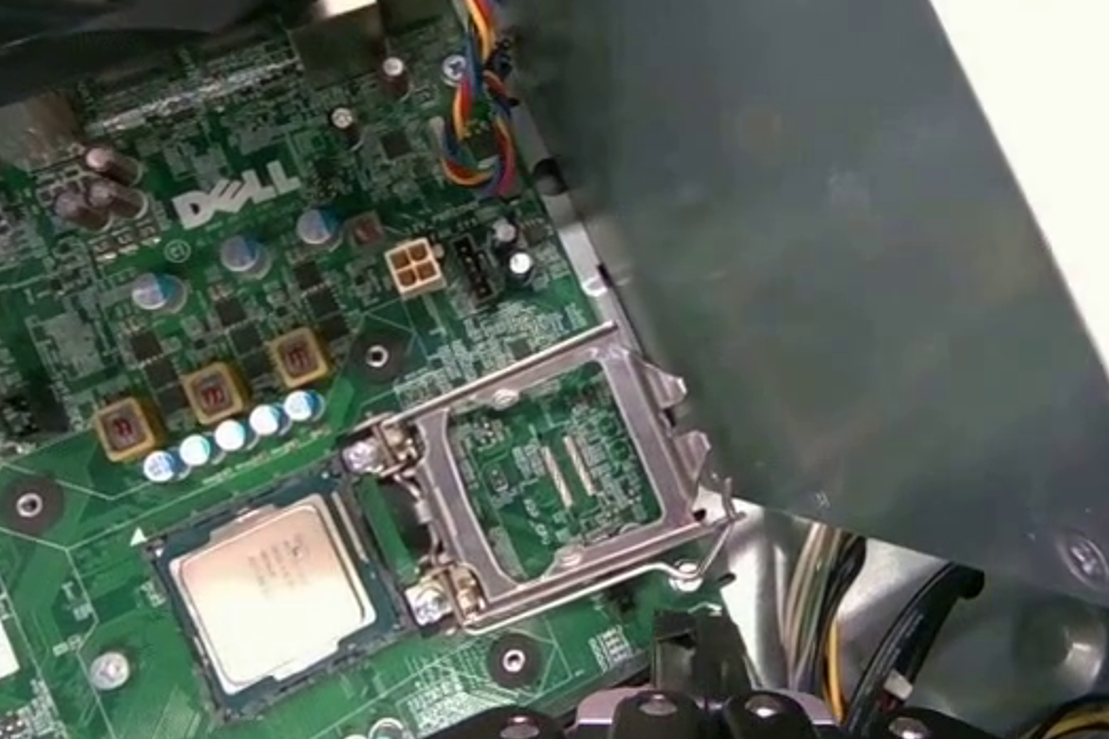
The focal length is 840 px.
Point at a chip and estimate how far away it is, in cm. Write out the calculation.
Position in the image: (214, 392)
Edge pixels: (205, 369), (226, 418)
Size in the image = √((226 − 205)² + (418 − 369)²) = 53 px
True size ≈ 1.1 cm
Distance = focal length × true size / size in the image = 840 × 1.1 / 53 = 17.4 cm
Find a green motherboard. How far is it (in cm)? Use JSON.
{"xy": [195, 636], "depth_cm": 17.3}
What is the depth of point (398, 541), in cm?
18.6
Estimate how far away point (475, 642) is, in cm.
18.8
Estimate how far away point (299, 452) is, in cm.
18.5
